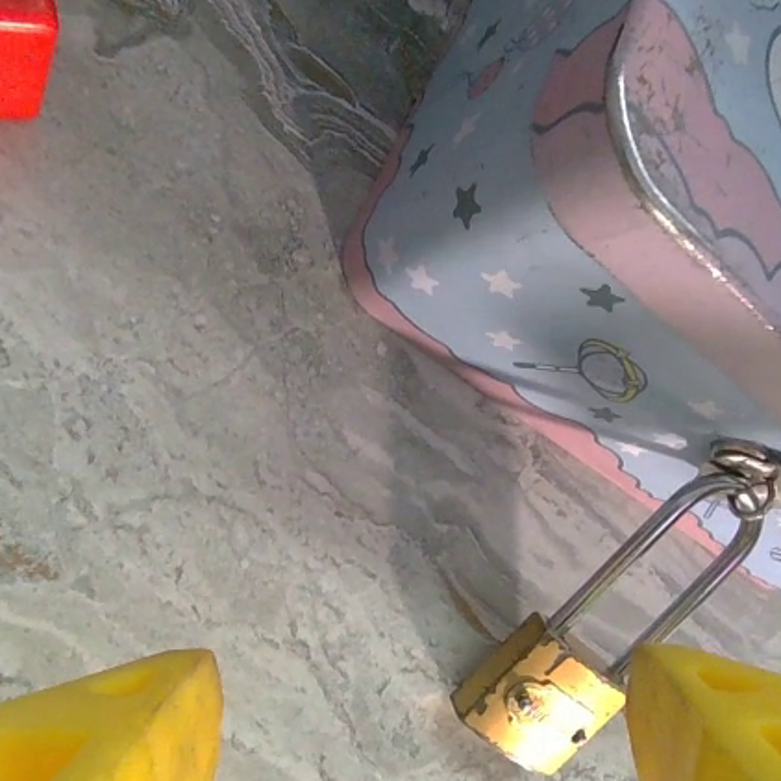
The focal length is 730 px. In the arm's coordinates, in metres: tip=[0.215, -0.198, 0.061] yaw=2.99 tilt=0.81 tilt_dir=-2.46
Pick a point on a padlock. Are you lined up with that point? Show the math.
Padlock: at (539, 698)
Where the gripper would land, going straight down: (268, 632)
Offset right in the picture: about 0.049 m
Offset up in the picture: about -0.016 m
Picture right, in the arm's axes = (cos(yaw), sin(yaw)) = (cos(2.99), sin(2.99)) = (-0.989, 0.151)
Picture up, in the arm's axes = (-sin(yaw), cos(yaw)) = (-0.151, -0.989)
Move = offset right * picture right + offset up * picture up = 0.049 * (-0.989, 0.151) + (-0.016) * (-0.151, -0.989) = (-0.046, 0.023) m
Goal = tip + move = (0.215, -0.198) + (-0.046, 0.023) = (0.169, -0.175) m
Distance to move = sqrt((-0.046)^2 + 0.023^2) = 0.051 m
Lined up (within 0.02 m)? 0.051 >= 0.02, so no
